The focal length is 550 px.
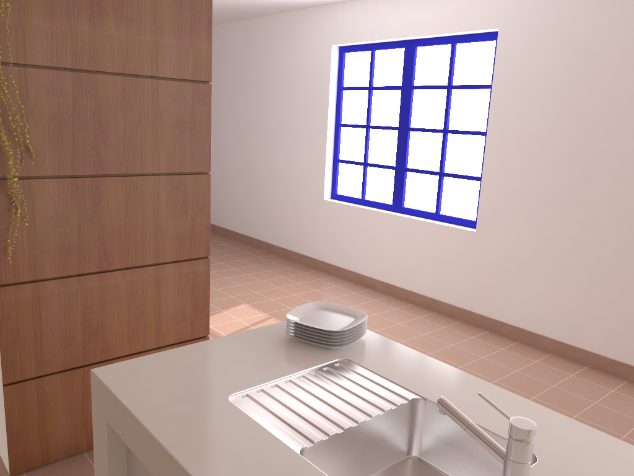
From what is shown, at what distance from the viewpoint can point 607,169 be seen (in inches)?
132

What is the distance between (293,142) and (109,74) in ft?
11.5

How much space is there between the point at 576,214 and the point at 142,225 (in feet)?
8.77

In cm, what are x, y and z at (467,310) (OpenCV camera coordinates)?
(115, 56, 421)

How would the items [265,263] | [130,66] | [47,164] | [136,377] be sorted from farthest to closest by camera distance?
[265,263] → [130,66] → [47,164] → [136,377]

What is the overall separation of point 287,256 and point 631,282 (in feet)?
11.1

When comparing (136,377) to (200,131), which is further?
(200,131)

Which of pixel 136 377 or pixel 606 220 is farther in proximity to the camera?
pixel 606 220

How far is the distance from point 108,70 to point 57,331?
3.47ft

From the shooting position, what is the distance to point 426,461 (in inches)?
54.6

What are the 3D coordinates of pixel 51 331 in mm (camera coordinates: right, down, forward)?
(-1065, 373, 2198)

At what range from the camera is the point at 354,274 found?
5.11m

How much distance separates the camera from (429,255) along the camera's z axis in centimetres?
444

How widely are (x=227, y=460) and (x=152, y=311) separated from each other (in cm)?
151

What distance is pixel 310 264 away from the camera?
559 centimetres

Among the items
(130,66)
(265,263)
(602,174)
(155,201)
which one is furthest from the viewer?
(265,263)

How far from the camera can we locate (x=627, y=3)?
10.4 feet

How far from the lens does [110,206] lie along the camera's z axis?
7.41 feet

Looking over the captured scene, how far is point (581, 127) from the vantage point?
3.44 metres

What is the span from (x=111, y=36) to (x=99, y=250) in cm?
85

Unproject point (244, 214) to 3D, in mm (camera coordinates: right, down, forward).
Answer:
(-845, -279, 6435)

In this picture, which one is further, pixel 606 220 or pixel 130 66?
pixel 606 220

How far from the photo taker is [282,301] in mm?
4488
